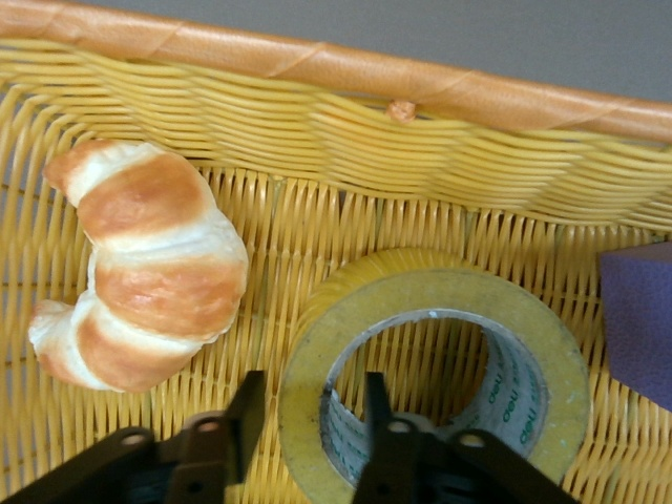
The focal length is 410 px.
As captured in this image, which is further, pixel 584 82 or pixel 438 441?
pixel 584 82

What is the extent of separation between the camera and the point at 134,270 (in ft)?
0.451

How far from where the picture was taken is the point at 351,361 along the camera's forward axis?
196 mm

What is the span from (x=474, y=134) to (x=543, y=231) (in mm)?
77

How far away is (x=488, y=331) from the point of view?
0.185 metres

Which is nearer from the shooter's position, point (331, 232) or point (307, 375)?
point (307, 375)

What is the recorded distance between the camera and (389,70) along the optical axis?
0.389 feet

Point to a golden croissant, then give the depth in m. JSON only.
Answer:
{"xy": [141, 261], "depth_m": 0.138}

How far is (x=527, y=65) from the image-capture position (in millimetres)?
180

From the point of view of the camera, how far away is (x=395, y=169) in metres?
0.160

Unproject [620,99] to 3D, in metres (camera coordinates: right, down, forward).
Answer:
(0.083, -0.047, 0.120)

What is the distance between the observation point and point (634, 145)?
0.130 m

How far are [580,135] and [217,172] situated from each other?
140 mm

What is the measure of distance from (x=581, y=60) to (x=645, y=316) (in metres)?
0.115

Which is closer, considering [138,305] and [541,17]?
[138,305]

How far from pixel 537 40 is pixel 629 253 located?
0.334 ft

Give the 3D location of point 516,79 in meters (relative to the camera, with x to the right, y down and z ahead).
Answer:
(0.052, -0.052, 0.119)

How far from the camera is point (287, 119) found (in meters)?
0.140

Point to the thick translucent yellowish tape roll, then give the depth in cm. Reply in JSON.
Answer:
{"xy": [436, 363], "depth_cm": 19.7}
